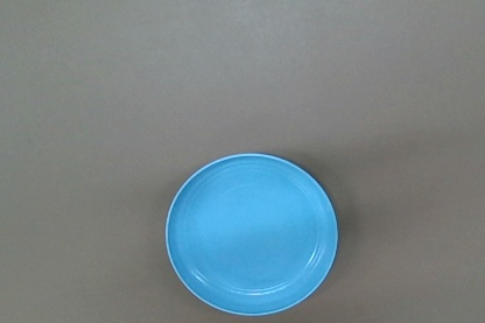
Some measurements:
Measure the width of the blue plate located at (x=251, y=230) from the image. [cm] Somewhere near 19.7 centimetres.
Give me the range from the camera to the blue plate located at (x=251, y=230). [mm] It's 539 millimetres away.
